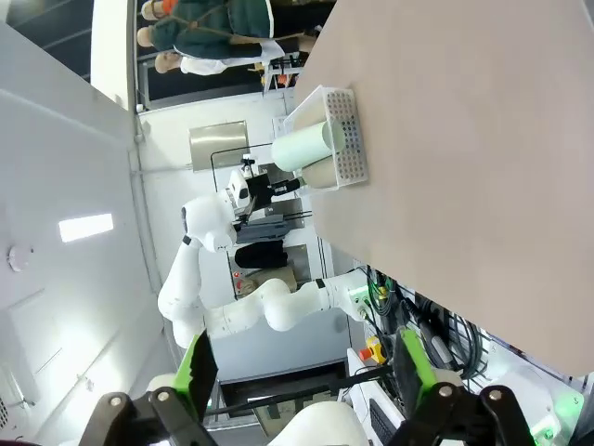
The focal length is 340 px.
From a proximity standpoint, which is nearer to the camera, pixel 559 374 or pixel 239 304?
pixel 559 374

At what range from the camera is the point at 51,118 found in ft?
6.33

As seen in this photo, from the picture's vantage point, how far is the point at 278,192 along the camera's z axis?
0.84m

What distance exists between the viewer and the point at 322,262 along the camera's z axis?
14.648 ft

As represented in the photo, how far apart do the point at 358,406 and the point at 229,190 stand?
3.706 feet

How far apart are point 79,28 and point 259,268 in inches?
158.53

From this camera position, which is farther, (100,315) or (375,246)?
(100,315)

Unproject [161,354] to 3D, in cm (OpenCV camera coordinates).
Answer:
(-173.7, 152.2, 388.5)

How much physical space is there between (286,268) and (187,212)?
3.54 metres

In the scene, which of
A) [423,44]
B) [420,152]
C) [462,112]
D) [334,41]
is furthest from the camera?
[334,41]

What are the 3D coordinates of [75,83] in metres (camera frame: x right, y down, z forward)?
(-1.907, -1.301, 2.236)

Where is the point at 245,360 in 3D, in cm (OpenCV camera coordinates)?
(-69.6, 165.2, 422.6)

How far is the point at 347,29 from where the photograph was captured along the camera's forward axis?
593 mm

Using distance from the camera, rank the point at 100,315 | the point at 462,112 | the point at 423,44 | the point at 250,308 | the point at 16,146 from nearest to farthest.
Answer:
the point at 462,112
the point at 423,44
the point at 250,308
the point at 16,146
the point at 100,315

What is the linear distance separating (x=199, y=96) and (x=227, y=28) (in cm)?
246.4

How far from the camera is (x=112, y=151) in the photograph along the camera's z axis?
3.15 metres

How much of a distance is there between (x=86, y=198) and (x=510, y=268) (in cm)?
307.6

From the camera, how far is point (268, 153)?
13.913 feet

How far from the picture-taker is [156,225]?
4110 mm

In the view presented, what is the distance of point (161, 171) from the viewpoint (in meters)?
4.05

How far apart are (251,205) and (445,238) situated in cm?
50.9

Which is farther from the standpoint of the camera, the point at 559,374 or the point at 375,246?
the point at 375,246

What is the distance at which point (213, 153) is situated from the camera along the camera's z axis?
412.6 centimetres
